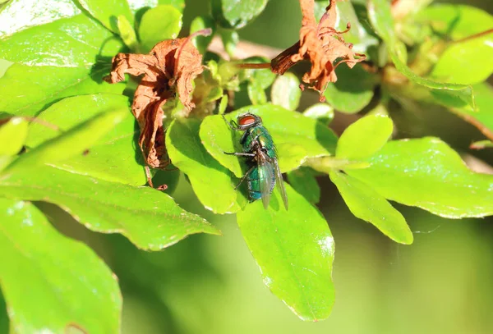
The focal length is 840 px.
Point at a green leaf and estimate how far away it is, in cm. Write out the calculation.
Position in the image: (283, 134)
Edge pixels: (200, 135), (335, 137)
Size in the image = √((335 − 200)² + (137 − 135)²) = 135 px
Real size ≈ 1.3 cm
Distance from the camera = focal length × real size / size in the image = 840 × 1.3 / 135 = 8.1 cm
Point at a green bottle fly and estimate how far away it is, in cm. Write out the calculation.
Position in the image: (258, 158)
Edge pixels: (245, 113), (286, 209)
Size in the image = √((286 − 245)² + (209 − 113)²) = 104 px
Real size ≈ 1.0 cm
Distance from the camera = focal length × real size / size in the image = 840 × 1.0 / 104 = 8.1 cm
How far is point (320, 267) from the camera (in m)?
0.073
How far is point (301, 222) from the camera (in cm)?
7.5
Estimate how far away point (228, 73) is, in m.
0.082
